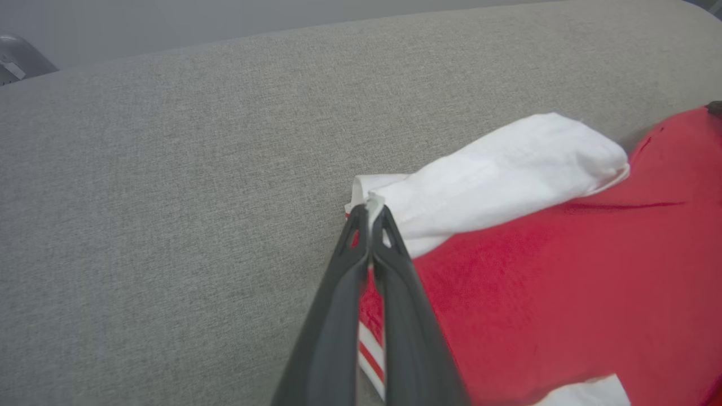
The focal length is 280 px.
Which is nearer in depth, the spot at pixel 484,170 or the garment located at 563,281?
Closer: the spot at pixel 484,170
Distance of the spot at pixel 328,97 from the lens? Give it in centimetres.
It's about 22.0 cm away.
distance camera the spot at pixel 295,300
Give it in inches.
6.4 in from the camera.
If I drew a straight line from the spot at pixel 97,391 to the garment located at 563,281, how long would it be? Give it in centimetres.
28.3 cm
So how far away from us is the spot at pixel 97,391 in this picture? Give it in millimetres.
It's 137 mm away.
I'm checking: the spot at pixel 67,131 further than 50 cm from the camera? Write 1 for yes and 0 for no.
0
